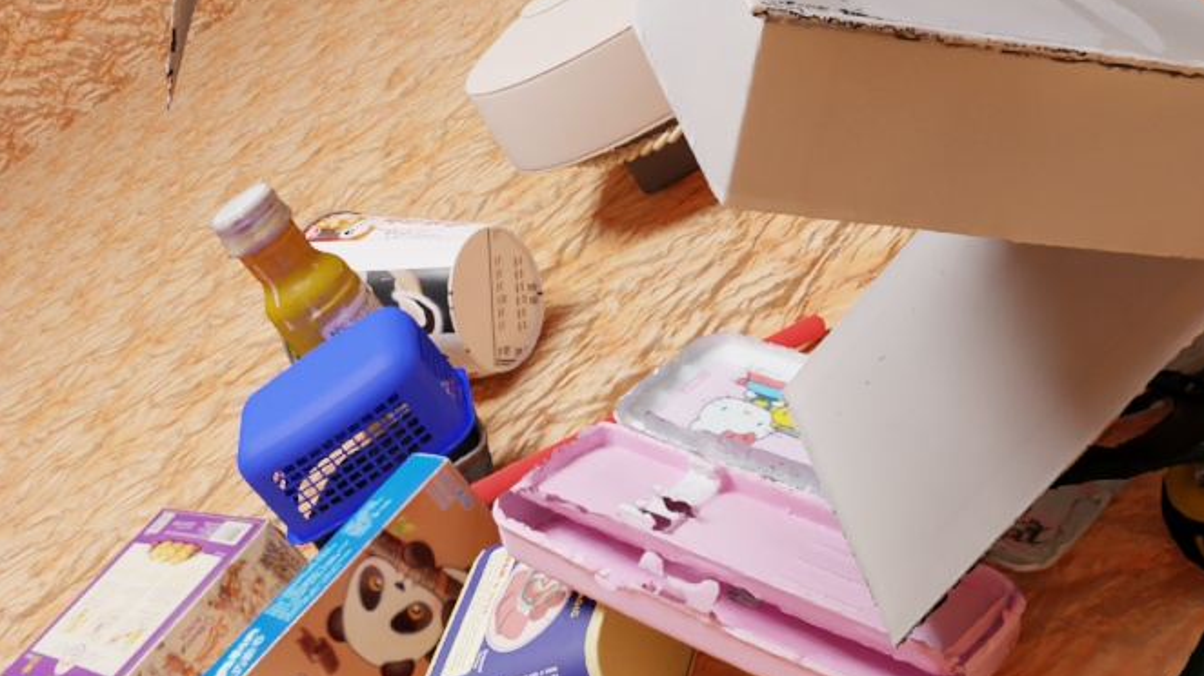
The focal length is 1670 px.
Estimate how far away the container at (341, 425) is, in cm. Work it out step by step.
Endpoints: (251, 487), (449, 360)
Physical size ~ 11.8 cm
Size in the image = sqrt((449 - 251)**2 + (487 - 360)**2) = 235 px
Distance = focal length * physical size / size in the image = 1670 * 11.8 / 235 = 83.9 cm
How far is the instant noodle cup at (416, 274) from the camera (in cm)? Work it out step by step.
Endpoints: (331, 212), (516, 369)
Physical size ~ 14.6 cm
Size in the image = sqrt((516 - 331)**2 + (369 - 212)**2) = 243 px
Distance = focal length * physical size / size in the image = 1670 * 14.6 / 243 = 100.3 cm
